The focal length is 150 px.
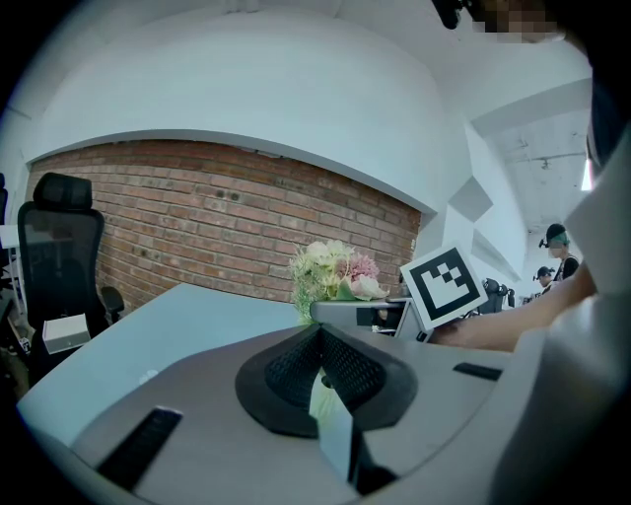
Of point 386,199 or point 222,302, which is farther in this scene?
point 386,199

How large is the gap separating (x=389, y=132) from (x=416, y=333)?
0.883 m

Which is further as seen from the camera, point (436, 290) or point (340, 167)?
point (340, 167)

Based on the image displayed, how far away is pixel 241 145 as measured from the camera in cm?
53.0

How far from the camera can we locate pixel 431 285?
113 millimetres

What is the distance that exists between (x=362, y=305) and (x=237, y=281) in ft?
2.131

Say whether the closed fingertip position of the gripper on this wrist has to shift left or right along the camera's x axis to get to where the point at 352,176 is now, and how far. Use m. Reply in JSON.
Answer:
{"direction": "right", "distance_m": 0.154}

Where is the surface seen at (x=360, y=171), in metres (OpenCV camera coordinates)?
(0.184, -0.345, 0.588)

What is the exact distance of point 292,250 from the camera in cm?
68.8

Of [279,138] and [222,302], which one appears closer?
[279,138]

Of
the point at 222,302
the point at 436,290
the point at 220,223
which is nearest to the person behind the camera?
the point at 436,290

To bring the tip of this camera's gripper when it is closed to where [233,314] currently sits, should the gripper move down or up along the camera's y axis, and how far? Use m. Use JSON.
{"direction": "down", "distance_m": 0.182}

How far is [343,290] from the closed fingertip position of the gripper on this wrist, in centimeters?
7.3

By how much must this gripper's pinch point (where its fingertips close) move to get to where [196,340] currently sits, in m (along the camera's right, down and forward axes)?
(-0.333, 0.189, 0.188)

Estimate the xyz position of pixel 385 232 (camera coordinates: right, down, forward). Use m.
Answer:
(0.391, -0.105, 0.806)

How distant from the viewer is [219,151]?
54.8cm

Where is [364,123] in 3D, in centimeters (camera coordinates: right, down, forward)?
(22.1, -60.4, 56.4)

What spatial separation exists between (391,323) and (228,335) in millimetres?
446

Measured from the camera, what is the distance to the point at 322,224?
71.3 centimetres

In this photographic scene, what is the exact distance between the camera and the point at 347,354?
7.5 cm

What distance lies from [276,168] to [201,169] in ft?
1.184

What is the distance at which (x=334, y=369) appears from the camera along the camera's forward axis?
0.085m

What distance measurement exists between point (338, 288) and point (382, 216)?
734 millimetres

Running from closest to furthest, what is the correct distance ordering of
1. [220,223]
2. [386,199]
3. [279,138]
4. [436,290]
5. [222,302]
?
[436,290] < [279,138] < [222,302] < [220,223] < [386,199]

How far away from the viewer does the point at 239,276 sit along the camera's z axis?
63.7 centimetres

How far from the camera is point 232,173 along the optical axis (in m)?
0.581

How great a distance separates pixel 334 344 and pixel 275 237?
0.622m
